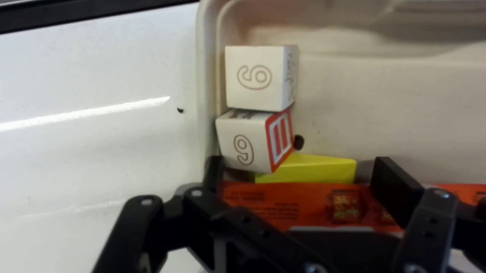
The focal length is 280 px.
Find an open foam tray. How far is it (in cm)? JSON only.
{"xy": [379, 83], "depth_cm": 15.2}
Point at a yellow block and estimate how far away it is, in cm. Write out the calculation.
Position in the image: (307, 169)
Opposite edges: (304, 154), (304, 182)
Apparent span = 182 - 154 = 28 px
Real span ~ 1.6 cm
Depth = focal length * real span / apparent span = 280 * 1.6 / 28 = 16.0 cm
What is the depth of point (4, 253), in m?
0.193
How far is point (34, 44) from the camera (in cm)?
15.3
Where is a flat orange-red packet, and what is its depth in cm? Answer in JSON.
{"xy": [273, 206], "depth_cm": 15.3}
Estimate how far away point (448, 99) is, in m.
0.152
